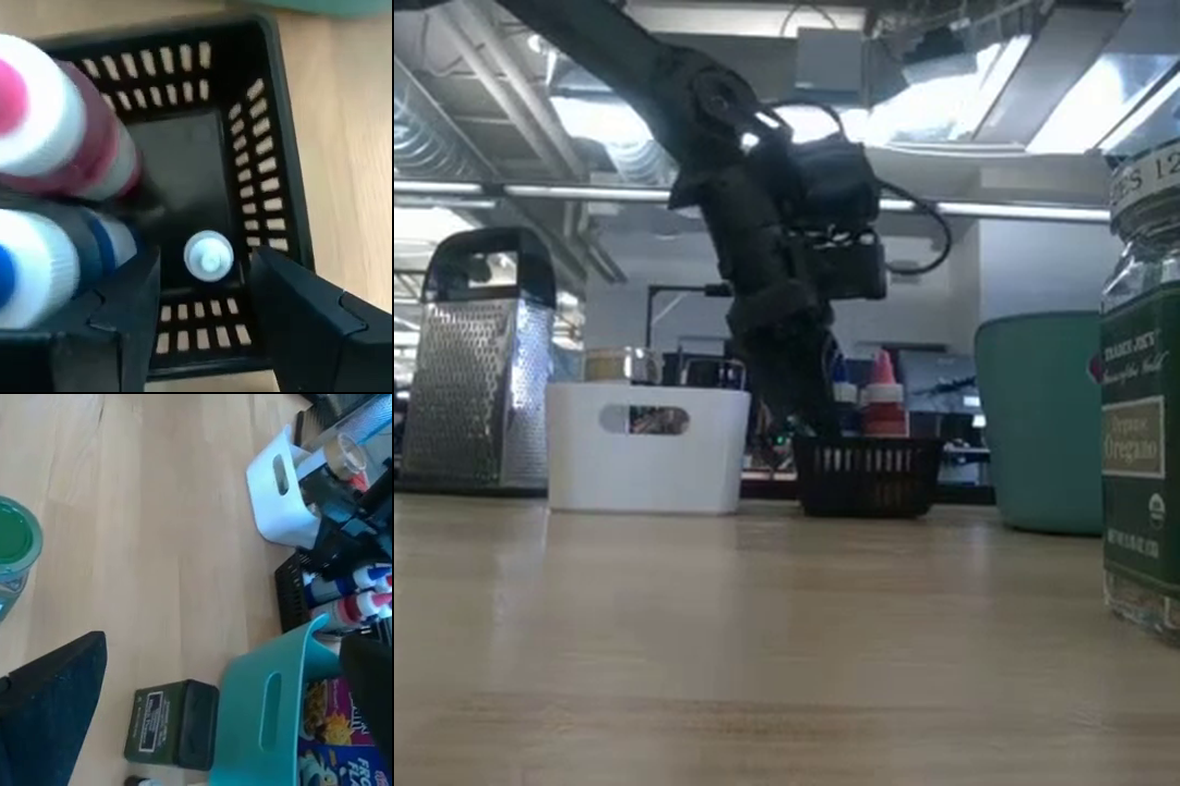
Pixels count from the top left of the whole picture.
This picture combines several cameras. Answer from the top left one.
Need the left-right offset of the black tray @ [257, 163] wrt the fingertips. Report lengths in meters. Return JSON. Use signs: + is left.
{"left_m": -0.021}
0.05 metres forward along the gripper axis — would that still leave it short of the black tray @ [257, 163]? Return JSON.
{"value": false}
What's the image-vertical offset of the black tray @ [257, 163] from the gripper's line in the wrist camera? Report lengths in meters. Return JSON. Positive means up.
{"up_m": 0.023}
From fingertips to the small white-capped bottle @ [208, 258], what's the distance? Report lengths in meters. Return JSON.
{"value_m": 0.009}
